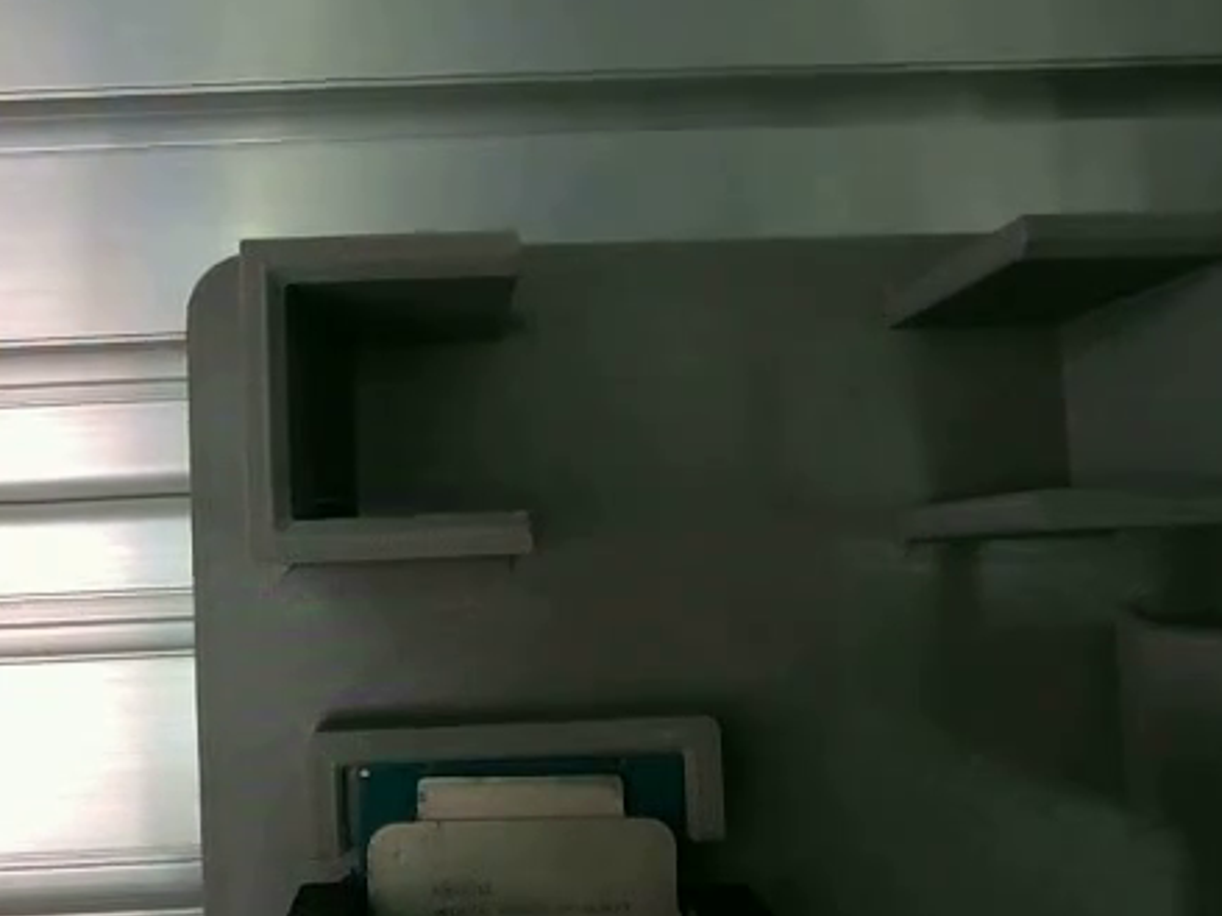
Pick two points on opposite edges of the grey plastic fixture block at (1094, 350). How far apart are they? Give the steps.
Real size ≈ 3.8 cm
Edge pixels: (1086, 217), (1106, 531)
Size in the image = √((1106 - 1086)² + (531 - 217)²) = 315 px
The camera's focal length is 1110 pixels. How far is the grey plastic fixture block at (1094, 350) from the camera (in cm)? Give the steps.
Distance = focal length × real size / size in the image = 1110 × 3.8 / 315 = 13.4 cm
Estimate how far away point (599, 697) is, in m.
0.17
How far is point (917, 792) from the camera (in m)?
0.17
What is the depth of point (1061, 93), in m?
0.18
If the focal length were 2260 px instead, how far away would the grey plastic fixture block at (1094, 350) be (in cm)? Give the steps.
Distance = focal length × real size / size in the image = 2260 × 3.8 / 315 = 27.3 cm
